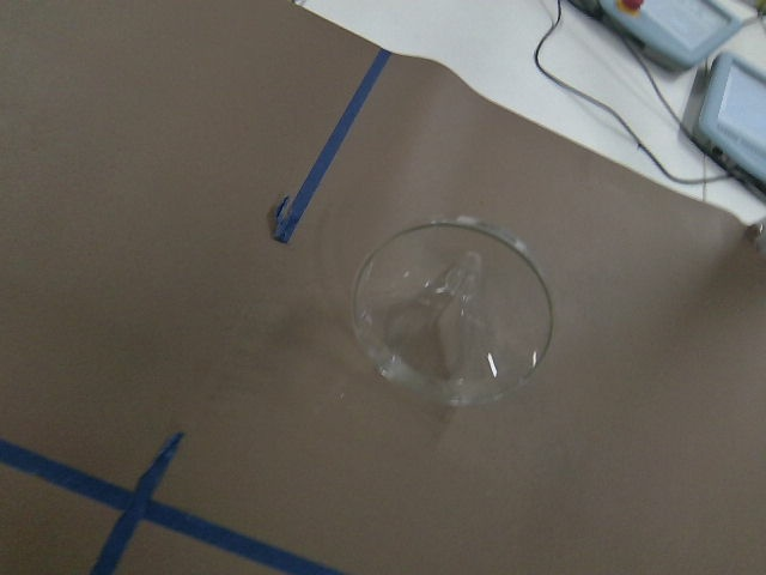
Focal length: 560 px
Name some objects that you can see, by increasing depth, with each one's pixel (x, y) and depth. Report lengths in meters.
- blue tape strip: [125, 527], 0.289 m
- blue tape strip: [54, 472], 0.294 m
- blue tape strip: [289, 212], 0.378 m

